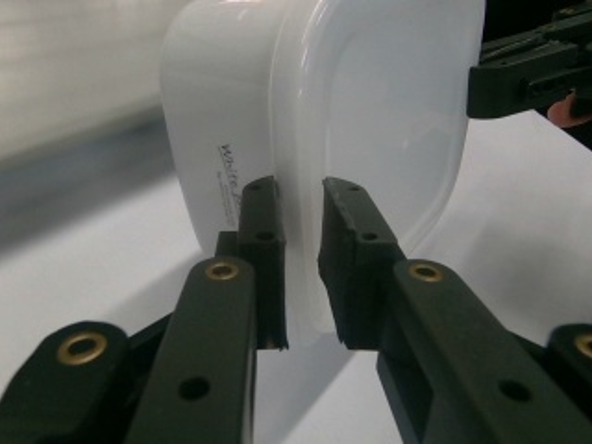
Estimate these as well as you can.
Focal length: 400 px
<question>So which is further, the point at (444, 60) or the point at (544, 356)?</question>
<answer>The point at (444, 60).</answer>
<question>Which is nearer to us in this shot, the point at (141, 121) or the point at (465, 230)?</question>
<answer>The point at (141, 121).</answer>
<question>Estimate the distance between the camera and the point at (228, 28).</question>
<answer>0.112 m.</answer>
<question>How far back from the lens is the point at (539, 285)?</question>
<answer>0.307 m.</answer>
